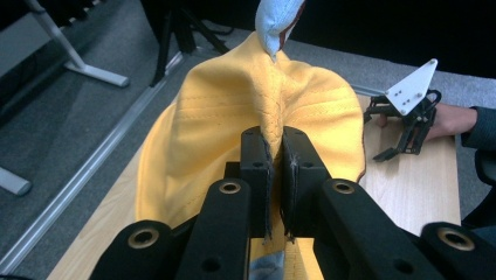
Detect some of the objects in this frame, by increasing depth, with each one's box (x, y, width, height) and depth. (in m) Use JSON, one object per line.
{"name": "grey metal table leg", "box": [0, 167, 32, 29], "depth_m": 1.182}
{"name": "black tripod stand", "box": [151, 0, 78, 86], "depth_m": 1.520}
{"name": "grey metal table leg", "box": [25, 0, 105, 88], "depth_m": 1.597}

